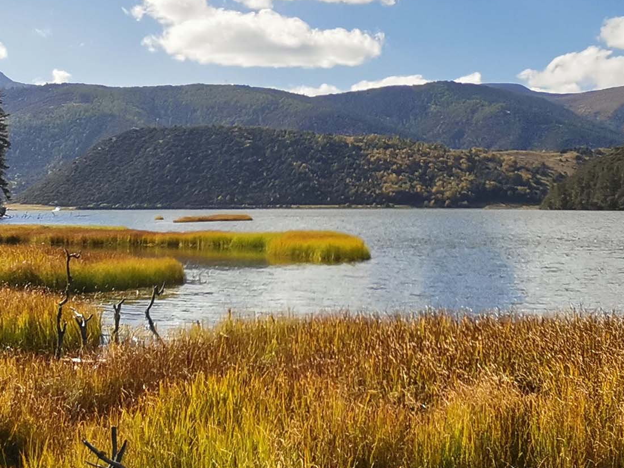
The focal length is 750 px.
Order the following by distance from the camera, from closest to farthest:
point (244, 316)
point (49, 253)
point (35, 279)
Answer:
point (244, 316) → point (35, 279) → point (49, 253)

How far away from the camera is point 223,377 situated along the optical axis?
1080cm

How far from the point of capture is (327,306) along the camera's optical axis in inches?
1101

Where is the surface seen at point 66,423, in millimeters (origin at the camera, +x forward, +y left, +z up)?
(9387, 2810, -2203)

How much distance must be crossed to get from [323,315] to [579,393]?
9294mm

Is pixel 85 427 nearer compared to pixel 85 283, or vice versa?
pixel 85 427

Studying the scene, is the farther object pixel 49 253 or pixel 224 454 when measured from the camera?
pixel 49 253

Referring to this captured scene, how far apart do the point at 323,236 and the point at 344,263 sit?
7966 millimetres

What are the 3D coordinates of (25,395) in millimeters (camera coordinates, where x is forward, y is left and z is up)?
(10018, 3488, -1990)

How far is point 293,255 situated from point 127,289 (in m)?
17.7

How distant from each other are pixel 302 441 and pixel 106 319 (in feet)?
56.6

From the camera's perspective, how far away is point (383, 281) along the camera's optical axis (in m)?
37.2

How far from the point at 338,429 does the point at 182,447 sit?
1603mm

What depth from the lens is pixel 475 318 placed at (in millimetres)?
19746

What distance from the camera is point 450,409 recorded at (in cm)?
873

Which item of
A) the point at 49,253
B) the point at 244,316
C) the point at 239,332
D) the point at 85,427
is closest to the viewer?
the point at 85,427

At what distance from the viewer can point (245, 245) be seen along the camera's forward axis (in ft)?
179

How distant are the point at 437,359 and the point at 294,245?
38184 millimetres

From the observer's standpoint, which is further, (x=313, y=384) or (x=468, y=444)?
(x=313, y=384)

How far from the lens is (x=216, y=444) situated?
25.3 feet

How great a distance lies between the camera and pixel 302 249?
50074 millimetres

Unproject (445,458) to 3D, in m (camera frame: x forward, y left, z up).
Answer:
(8.39, -1.52, -2.51)

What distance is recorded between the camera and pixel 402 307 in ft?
90.0
